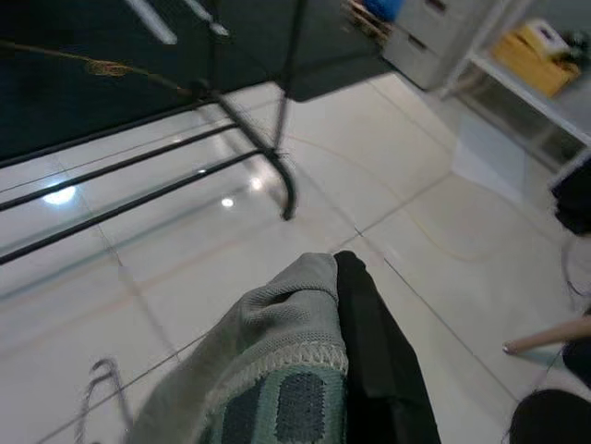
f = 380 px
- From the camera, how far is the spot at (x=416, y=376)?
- Roughly 66 mm
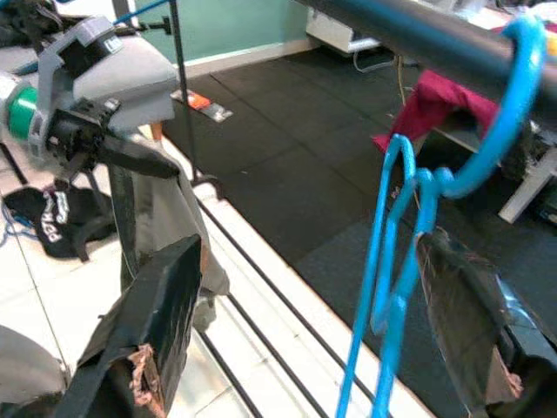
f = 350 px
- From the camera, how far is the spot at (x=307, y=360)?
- Roughly 891 mm
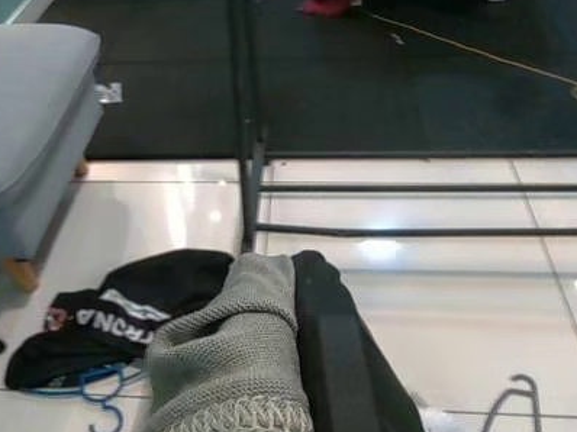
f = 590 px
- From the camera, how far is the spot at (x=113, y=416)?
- Roughly 901 mm
